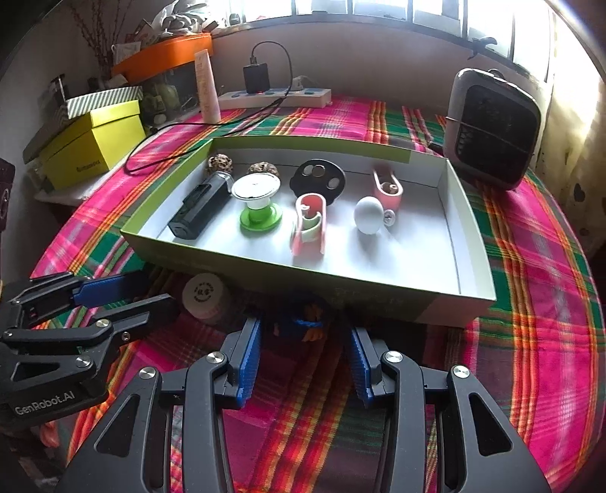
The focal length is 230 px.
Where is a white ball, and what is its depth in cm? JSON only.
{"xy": [369, 209], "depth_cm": 14.9}
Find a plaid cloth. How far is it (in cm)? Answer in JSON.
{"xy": [310, 416], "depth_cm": 9.5}
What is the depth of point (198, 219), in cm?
16.3
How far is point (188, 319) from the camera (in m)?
0.130
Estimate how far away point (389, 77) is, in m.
0.400
